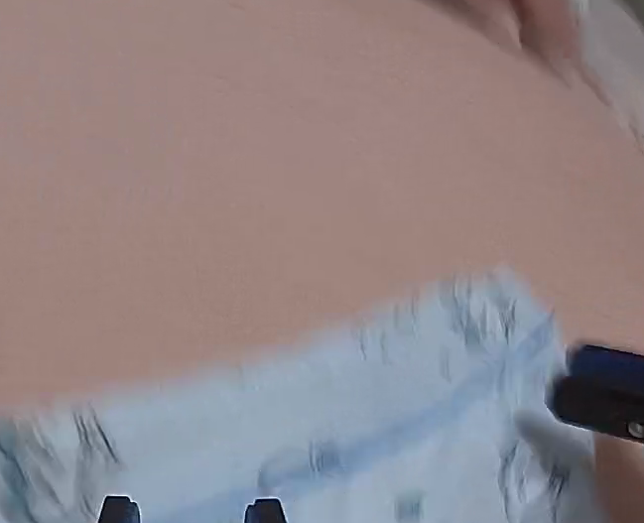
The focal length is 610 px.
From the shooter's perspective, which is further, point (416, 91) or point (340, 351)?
point (416, 91)

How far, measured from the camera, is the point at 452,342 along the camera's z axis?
0.264 m

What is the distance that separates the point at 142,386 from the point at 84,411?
0.021 m

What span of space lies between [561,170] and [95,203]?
0.398 metres

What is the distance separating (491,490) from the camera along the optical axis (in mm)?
223

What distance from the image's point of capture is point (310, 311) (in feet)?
0.772

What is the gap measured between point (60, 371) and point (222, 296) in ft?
0.224

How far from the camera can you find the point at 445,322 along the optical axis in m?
0.272

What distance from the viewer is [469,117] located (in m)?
0.445

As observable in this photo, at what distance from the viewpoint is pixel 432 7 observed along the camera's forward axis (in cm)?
59.5

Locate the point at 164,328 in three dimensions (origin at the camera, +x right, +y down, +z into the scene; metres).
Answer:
(-0.052, 0.022, 0.197)

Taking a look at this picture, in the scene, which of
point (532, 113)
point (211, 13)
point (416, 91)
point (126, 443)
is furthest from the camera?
point (532, 113)

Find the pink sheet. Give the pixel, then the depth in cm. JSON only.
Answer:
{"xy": [247, 123], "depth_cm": 29.4}

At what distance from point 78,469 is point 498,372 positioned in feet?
0.623

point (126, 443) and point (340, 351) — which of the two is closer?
point (126, 443)

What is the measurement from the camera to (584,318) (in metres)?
0.356

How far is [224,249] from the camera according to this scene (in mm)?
233

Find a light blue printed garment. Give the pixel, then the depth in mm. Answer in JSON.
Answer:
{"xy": [347, 472], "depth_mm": 193}

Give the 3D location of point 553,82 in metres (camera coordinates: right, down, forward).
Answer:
(0.276, -0.212, 0.665)
